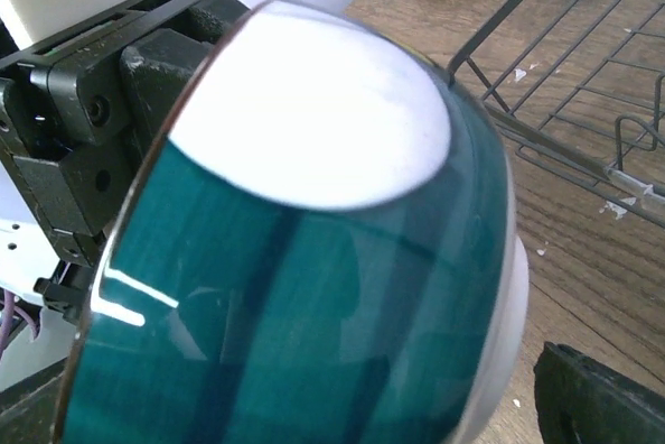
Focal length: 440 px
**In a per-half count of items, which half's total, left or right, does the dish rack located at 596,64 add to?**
right

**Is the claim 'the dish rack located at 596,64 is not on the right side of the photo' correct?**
no

